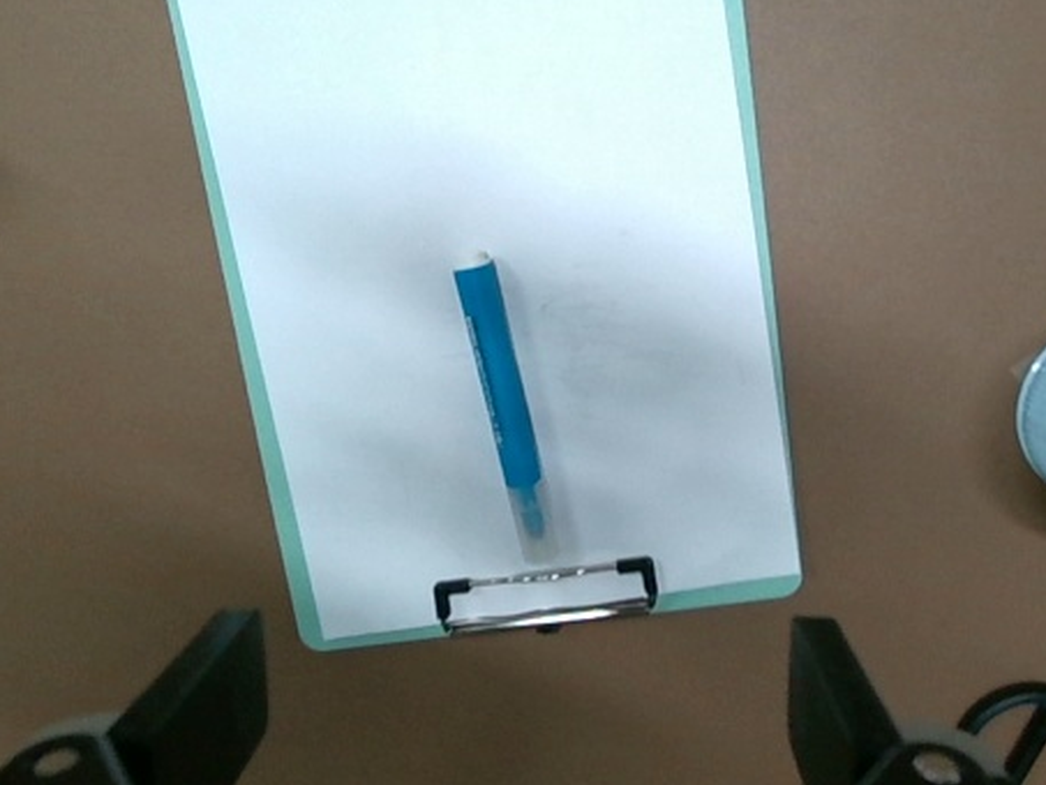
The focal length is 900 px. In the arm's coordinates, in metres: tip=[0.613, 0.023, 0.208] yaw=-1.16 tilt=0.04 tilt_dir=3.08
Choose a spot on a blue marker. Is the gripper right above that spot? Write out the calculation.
Blue marker: at (479, 287)
Spot straight below the gripper: (571, 383)
Gap right in the picture: about -0.035 m
Gap up in the picture: about 0.042 m
Picture right, in the arm's axes = (cos(yaw), sin(yaw)) = (cos(-1.16), sin(-1.16)) = (0.399, -0.917)
Picture up, in the arm's axes = (-sin(yaw), cos(yaw)) = (0.917, 0.399)
Move = gap right * picture right + gap up * picture up = -0.035 * (0.399, -0.917) + 0.042 * (0.917, 0.399) = (0.025, 0.049) m
Target = tip + move = (0.613, 0.023) + (0.025, 0.049) = (0.638, 0.072) m
Distance to move = sqrt(0.025^2 + 0.049^2) = 0.055 m
Lined up (within 0.02 m)? 0.055 >= 0.02, so no
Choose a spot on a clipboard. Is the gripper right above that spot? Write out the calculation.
Clipboard: at (483, 61)
Spot straight below the gripper: (571, 383)
Gap right in the picture: about -0.032 m
Gap up in the picture: about 0.130 m
Picture right, in the arm's axes = (cos(yaw), sin(yaw)) = (cos(-1.16), sin(-1.16)) = (0.399, -0.917)
Picture up, in the arm's axes = (-sin(yaw), cos(yaw)) = (0.917, 0.399)
Move = gap right * picture right + gap up * picture up = -0.032 * (0.399, -0.917) + 0.130 * (0.917, 0.399) = (0.106, 0.081) m
Target = tip + move = (0.613, 0.023) + (0.106, 0.081) = (0.719, 0.104) m
Distance to move = sqrt(0.106^2 + 0.081^2) = 0.133 m
Lined up (within 0.02 m)? 0.133 >= 0.02, so no
